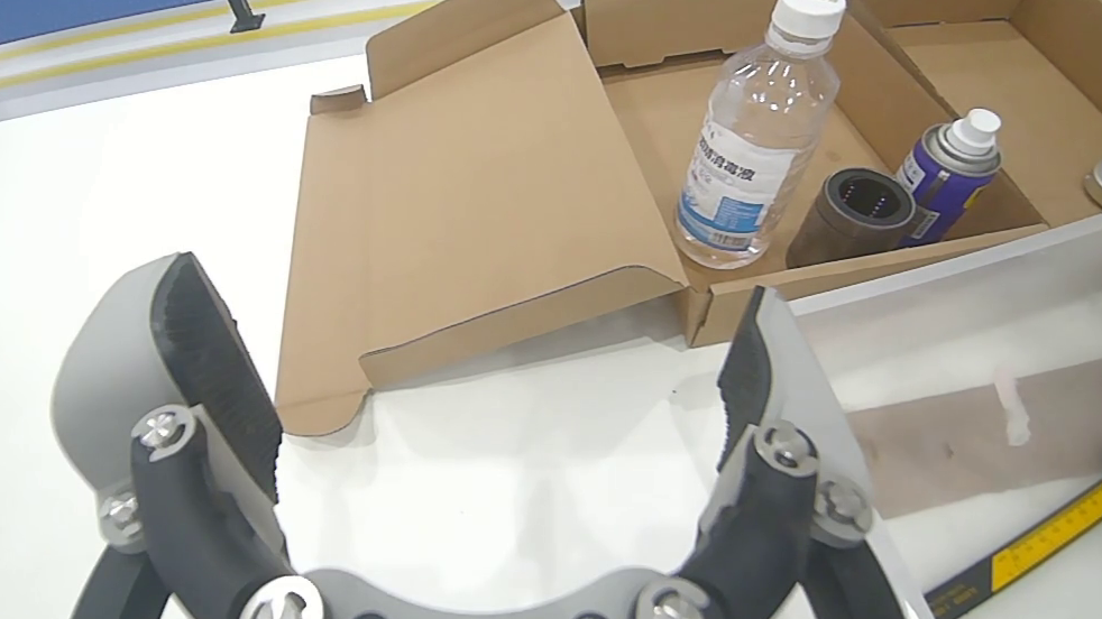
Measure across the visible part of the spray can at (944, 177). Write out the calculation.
Real size ~ 4.4 cm
Edge pixels: (911, 150), (973, 201)
Apparent size = sqrt((973 - 911)**2 + (201 - 150)**2) = 80 px
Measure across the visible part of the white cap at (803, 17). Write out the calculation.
Real size ~ 3.0 cm
Edge pixels: (774, 6), (836, 30)
Apparent size = sqrt((836 - 774)**2 + (30 - 6)**2) = 66 px
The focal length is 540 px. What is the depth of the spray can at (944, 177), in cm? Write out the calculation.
Distance = focal length * real size / apparent size = 540 * 4.4 / 80 = 29.7 cm
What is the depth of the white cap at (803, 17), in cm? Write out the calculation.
Distance = focal length * real size / apparent size = 540 * 3.0 / 66 = 24.5 cm
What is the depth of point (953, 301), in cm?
31.0
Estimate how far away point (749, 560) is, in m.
0.068
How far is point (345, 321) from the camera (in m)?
0.379
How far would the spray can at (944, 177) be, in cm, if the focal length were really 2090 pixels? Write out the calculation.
Distance = focal length * real size / apparent size = 2090 * 4.4 / 80 = 115.0 cm
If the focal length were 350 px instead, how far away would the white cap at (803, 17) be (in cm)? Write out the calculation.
Distance = focal length * real size / apparent size = 350 * 3.0 / 66 = 15.9 cm
